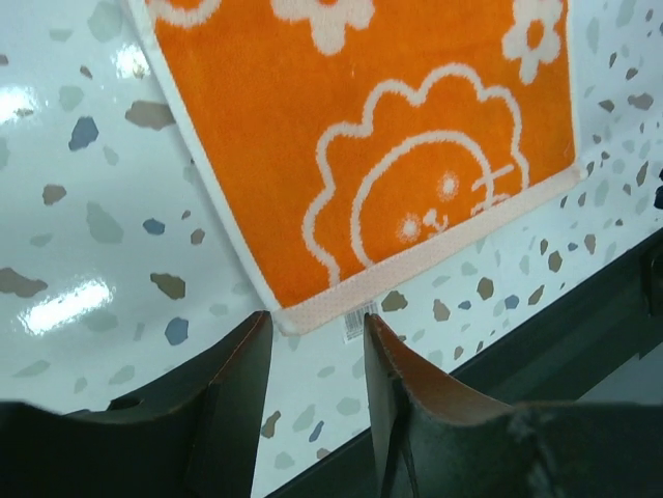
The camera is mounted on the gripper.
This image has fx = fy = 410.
Question: Estimate the true distance between the surface at 192,282 and the surface at 34,291.
A. 0.068 m
B. 0.142 m
Answer: A

Question: Tell which is farther away: the surface at 564,225 or the surface at 192,282.
A. the surface at 564,225
B. the surface at 192,282
Answer: A

Question: Compared with the surface at 34,291, is the surface at 465,165 farther from the camera?
A. Yes
B. No
Answer: A

Question: Q: distance between the surface at 465,165 and the surface at 98,405?
A. 0.245 m
B. 0.159 m
Answer: A

Question: camera to the surface at 418,118 distance pls
A. 0.055 m
B. 0.112 m
C. 0.227 m
D. 0.027 m
Answer: C

Question: Which is at less depth: the surface at 98,405 or the surface at 103,37?
A. the surface at 103,37
B. the surface at 98,405
Answer: A

